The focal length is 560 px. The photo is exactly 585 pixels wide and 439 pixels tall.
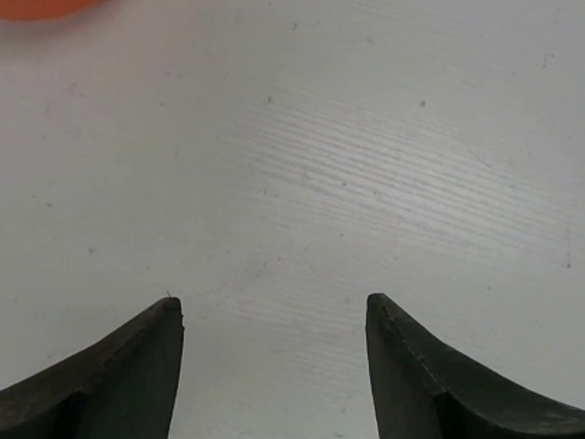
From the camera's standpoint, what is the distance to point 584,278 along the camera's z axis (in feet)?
1.037

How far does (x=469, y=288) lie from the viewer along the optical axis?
0.314m

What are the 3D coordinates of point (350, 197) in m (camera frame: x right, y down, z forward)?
(0.032, -0.013, 0.314)

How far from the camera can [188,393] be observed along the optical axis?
1.007 feet

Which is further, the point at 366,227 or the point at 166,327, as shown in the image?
the point at 366,227

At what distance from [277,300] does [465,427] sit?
24.9cm

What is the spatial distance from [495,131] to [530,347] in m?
0.125

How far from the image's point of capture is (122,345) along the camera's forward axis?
4.17 inches

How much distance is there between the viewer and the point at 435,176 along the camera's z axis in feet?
1.038

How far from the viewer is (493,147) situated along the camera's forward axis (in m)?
0.318

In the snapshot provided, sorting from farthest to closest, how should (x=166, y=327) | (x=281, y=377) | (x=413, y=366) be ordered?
(x=281, y=377) → (x=166, y=327) → (x=413, y=366)

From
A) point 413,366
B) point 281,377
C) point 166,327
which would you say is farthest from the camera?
point 281,377

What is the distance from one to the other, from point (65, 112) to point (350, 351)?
0.208 metres

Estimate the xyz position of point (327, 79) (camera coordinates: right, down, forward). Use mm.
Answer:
(20, -79, 317)

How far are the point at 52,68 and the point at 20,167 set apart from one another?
0.193 ft

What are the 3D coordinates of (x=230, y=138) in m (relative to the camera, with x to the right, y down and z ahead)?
(-0.035, -0.046, 0.314)

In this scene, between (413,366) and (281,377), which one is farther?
(281,377)

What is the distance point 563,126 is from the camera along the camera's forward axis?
320 millimetres

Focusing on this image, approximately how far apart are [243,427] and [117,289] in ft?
0.342

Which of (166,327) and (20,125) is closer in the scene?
(166,327)

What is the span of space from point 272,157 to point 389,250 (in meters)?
0.084

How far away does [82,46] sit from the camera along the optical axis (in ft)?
1.028

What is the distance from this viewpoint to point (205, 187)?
31.2cm
